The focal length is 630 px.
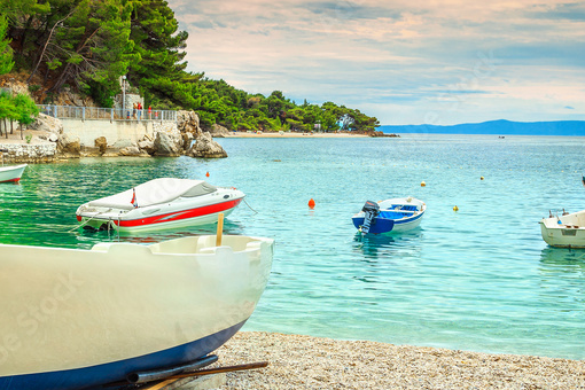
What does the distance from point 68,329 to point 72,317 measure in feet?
0.32

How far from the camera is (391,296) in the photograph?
43.2 feet

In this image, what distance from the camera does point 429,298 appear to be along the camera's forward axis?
42.7 ft

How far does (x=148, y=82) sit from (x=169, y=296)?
62.2m

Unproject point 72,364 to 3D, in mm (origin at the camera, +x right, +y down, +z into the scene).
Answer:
(-1520, 1164, 4493)

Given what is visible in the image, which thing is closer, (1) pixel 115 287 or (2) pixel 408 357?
(1) pixel 115 287

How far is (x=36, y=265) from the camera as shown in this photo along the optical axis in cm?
401

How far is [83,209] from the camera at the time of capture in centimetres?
1897

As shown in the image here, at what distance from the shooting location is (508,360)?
25.7 feet

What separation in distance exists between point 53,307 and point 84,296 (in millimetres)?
214

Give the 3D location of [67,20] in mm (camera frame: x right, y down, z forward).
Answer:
(-19259, -15018, 53326)

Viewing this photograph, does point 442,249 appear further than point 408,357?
Yes

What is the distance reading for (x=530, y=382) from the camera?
661 centimetres

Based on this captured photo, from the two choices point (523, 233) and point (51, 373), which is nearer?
point (51, 373)

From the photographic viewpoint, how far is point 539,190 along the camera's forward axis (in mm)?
40573

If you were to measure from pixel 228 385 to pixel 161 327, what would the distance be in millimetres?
1210

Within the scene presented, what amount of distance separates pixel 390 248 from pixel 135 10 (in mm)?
51009

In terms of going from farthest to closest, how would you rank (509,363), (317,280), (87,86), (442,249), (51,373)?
(87,86) > (442,249) > (317,280) > (509,363) > (51,373)

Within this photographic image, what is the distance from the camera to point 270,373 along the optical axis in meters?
6.54

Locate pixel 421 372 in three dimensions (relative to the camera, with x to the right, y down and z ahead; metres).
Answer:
(1.41, 1.92, 6.97)

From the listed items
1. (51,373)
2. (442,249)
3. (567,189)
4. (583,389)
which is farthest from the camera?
(567,189)

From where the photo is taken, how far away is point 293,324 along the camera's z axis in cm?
1096

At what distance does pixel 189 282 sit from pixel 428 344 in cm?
559
